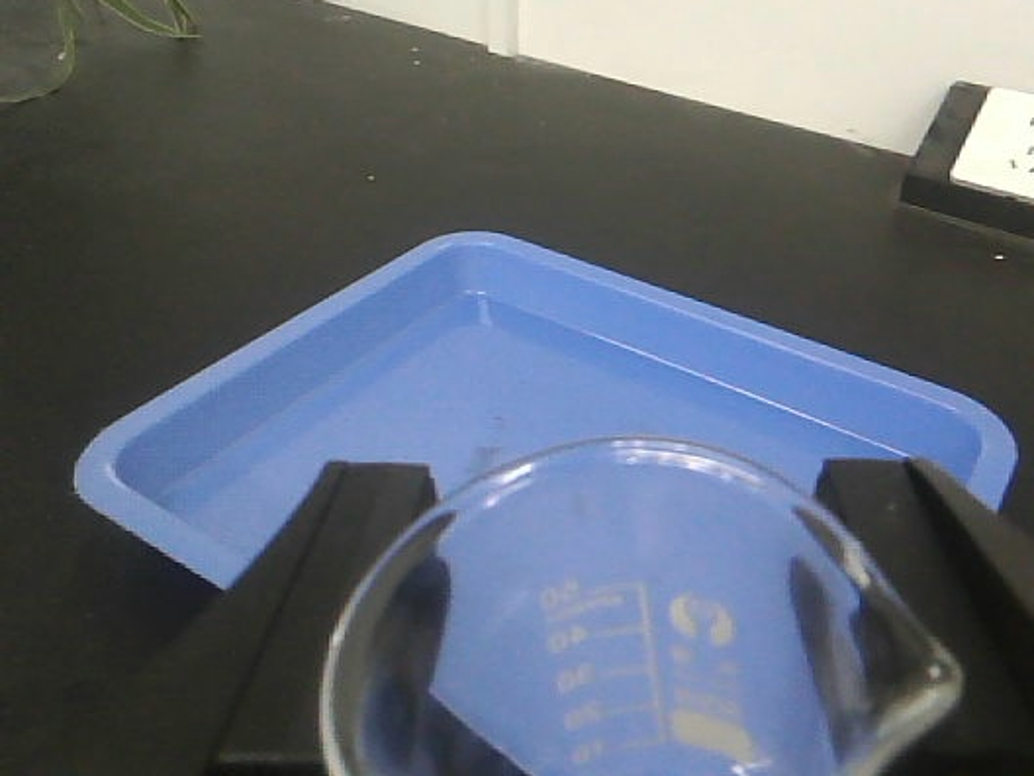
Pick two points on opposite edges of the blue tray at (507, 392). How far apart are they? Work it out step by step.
True span ≈ 33.5 cm
Edge pixels: (100, 434), (854, 357)
Apparent span = √((854 - 100)² + (434 - 357)²) = 758 px
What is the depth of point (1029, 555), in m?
0.09
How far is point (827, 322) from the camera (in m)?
0.56
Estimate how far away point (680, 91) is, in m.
0.86
